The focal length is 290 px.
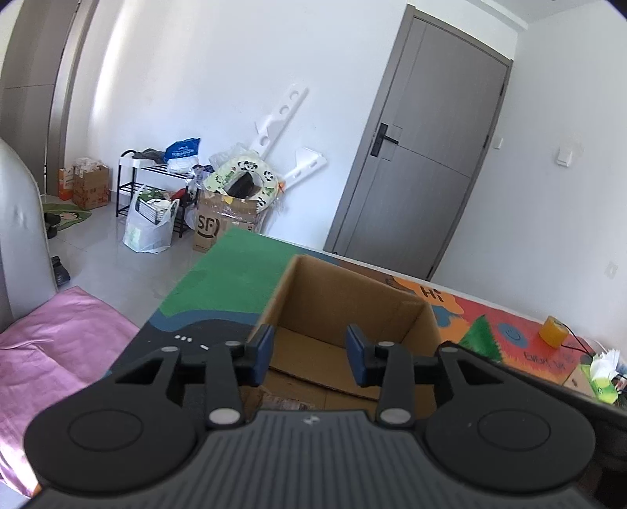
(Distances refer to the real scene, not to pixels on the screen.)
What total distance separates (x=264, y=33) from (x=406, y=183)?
138.5 cm

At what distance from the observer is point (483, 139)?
5.379ft

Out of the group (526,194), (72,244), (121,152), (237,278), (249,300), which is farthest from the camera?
(121,152)

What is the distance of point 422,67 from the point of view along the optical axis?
1479mm

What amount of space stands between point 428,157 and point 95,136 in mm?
2590

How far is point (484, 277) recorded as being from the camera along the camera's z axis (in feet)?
4.749

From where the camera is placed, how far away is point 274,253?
0.518m

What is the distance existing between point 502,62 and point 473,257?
1.453m

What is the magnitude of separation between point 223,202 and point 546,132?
187.0cm

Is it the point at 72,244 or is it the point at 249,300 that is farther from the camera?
the point at 72,244

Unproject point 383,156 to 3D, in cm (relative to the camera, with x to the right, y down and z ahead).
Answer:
(46.8, -69.1, 176.6)

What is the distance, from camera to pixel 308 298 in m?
0.313

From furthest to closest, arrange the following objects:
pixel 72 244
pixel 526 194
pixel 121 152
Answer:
pixel 121 152 → pixel 72 244 → pixel 526 194

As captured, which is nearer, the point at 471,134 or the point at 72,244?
the point at 72,244

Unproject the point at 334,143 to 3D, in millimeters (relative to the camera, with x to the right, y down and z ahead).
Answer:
(145, -760, 1747)

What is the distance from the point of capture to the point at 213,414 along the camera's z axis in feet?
0.197

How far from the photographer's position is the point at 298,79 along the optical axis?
157.6 cm

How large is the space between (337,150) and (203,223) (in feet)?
3.147

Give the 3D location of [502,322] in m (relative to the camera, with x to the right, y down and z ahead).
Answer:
(0.434, 0.134, 0.550)

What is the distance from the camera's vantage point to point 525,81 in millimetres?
1211

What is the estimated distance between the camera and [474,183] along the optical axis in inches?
69.43

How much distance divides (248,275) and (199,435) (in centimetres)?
38.2

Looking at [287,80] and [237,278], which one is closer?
[237,278]
